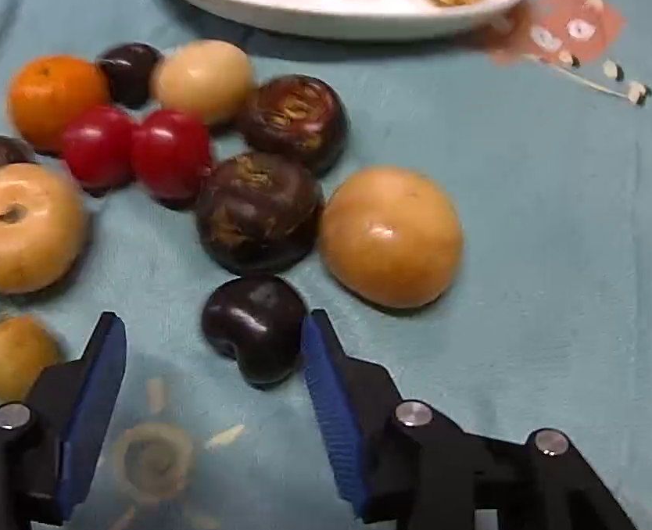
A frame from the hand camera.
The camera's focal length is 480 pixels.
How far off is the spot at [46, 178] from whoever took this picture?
The camera is 5.4 inches from the spot at [46, 178].
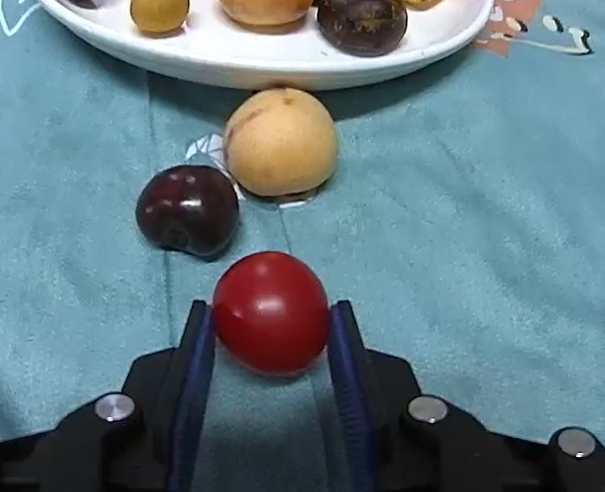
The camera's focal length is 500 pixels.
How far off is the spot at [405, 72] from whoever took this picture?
The camera is 7.5 inches from the spot at [405, 72].
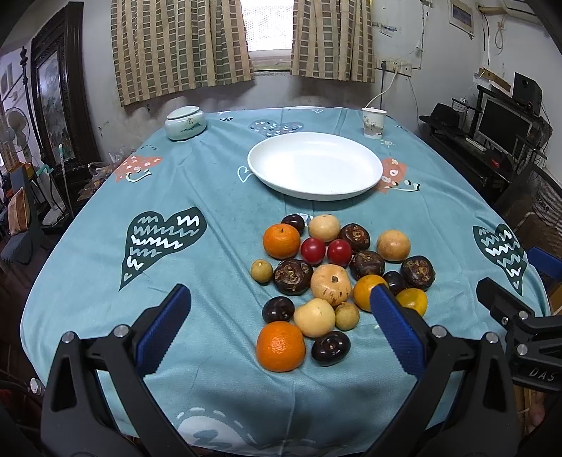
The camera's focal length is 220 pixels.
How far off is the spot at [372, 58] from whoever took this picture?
The camera is 33.1 inches from the spot at [372, 58].
